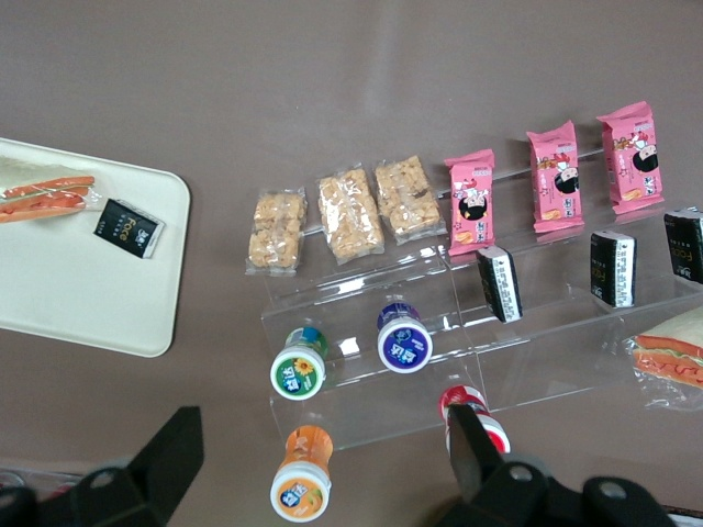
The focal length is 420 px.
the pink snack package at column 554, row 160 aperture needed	5 cm
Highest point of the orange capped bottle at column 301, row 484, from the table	23 cm
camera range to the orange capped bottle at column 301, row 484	39 cm
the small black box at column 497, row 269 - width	4 cm
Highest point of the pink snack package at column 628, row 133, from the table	5 cm
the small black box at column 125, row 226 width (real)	8 cm
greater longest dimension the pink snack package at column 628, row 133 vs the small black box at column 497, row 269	the pink snack package
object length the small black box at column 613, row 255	8 cm
